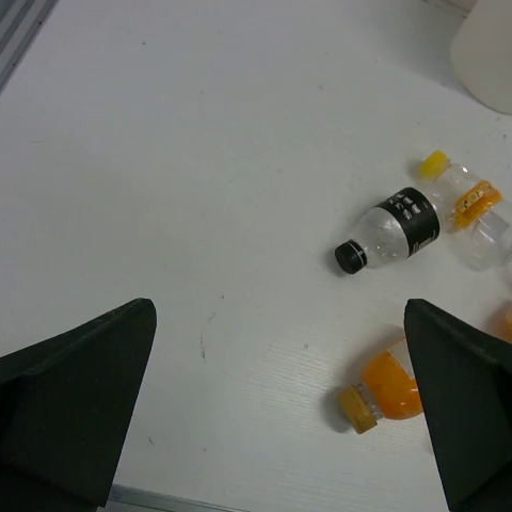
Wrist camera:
**Suppose the photo is turned upside down. Does the cap at (350, 255) end up nearer the bottom than the bottle at (385, 394)?**
yes

**Which side should I shove the bottle at (385, 394) from, left or right, so it slides out of the frame across the closer side edge?**
left

**When a scanner sweeps this picture from top to bottom, does it reach the cap at (350, 255) earlier than the bottle at (385, 394)?**
yes

